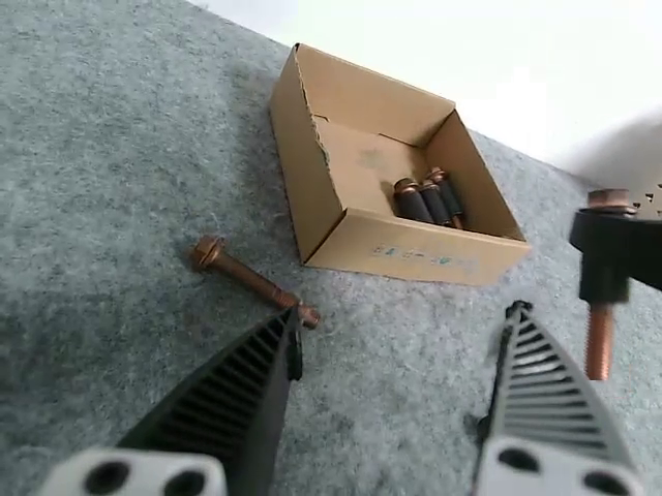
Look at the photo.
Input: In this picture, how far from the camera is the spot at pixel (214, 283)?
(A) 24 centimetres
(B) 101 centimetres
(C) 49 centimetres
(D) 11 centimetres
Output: (A)
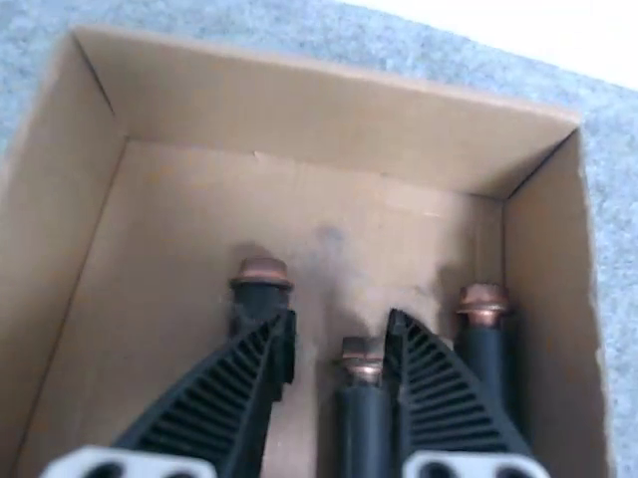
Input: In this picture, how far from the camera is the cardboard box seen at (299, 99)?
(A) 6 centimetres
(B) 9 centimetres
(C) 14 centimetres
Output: (C)
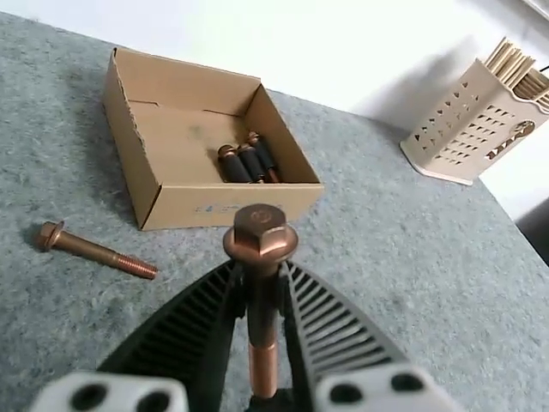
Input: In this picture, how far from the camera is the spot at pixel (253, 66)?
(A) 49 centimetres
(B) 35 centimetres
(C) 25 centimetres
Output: (A)
